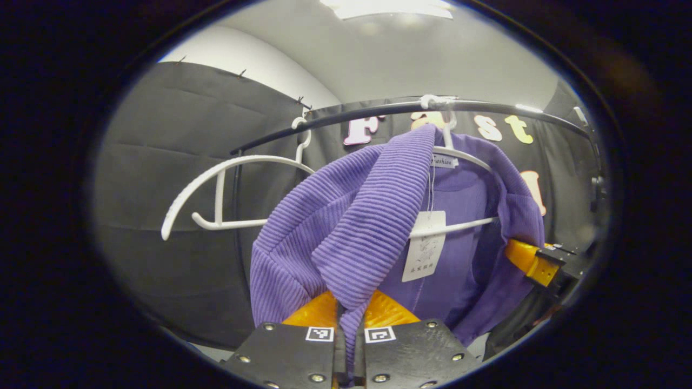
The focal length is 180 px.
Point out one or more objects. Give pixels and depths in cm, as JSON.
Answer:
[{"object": "rail", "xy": [411, 107], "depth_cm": 19.0}]

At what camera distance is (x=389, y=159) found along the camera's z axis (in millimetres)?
118

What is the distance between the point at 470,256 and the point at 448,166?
0.463 ft

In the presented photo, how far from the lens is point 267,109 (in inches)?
35.81

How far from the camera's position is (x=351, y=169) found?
13.1 centimetres

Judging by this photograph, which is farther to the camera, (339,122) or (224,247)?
(224,247)

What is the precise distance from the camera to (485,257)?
0.548 feet

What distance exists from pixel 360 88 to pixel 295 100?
1493 mm

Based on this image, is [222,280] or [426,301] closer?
[426,301]

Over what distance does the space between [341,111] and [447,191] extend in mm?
1153

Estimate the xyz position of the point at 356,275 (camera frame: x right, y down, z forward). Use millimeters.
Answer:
(6, 49, 86)

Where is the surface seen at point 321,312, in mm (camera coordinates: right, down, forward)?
(-15, 79, 81)

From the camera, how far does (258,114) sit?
0.858 m

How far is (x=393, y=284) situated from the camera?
0.156 metres

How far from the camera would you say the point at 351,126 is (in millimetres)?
1031

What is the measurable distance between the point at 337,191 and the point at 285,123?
1.154 metres

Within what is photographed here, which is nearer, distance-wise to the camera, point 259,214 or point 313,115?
point 259,214

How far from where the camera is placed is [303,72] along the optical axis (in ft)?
4.897
